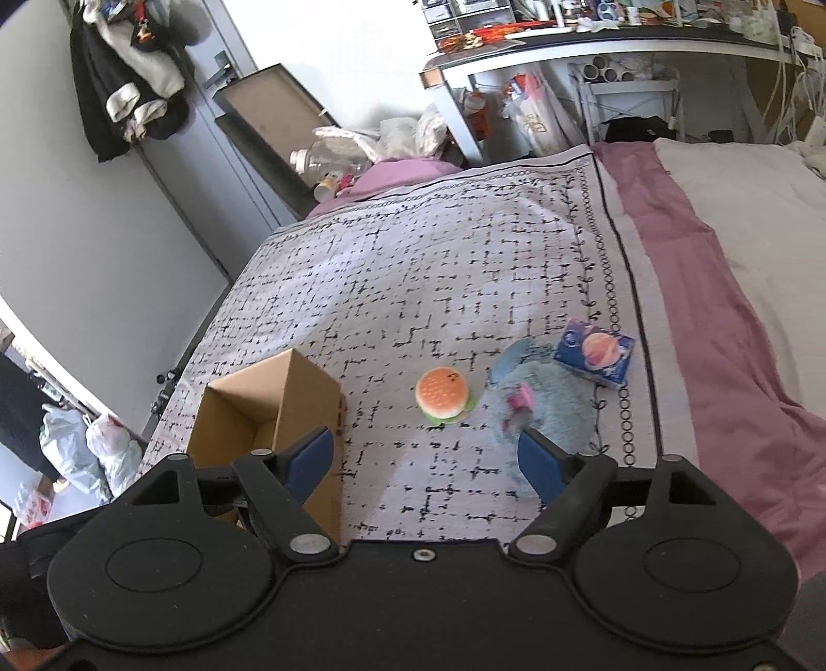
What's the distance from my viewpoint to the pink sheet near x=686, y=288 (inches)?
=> 13.5 inches
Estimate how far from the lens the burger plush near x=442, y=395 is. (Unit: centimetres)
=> 34.8 centimetres
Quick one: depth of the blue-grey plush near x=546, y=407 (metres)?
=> 0.265 metres
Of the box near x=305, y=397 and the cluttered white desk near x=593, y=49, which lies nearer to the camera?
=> the box
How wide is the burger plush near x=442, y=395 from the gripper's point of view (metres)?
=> 0.050 metres
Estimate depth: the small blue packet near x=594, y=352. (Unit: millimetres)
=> 333 millimetres
